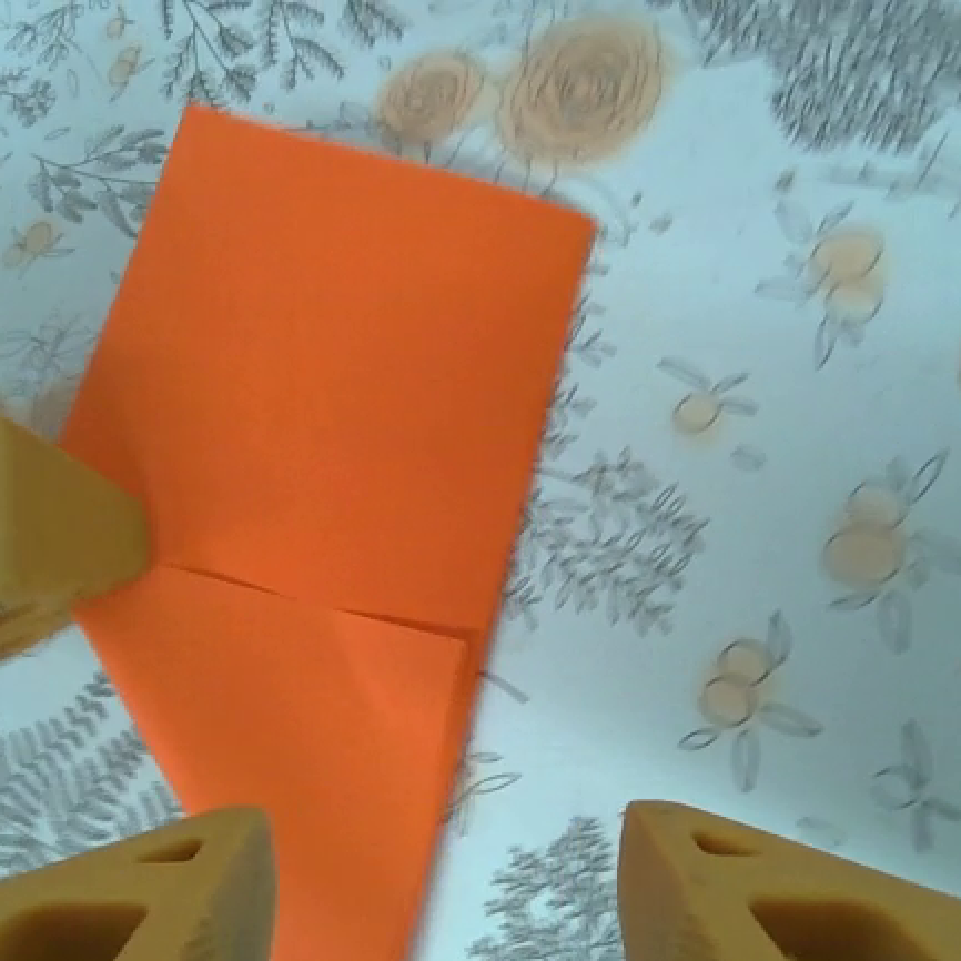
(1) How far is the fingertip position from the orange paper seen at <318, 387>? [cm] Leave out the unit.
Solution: 12.6
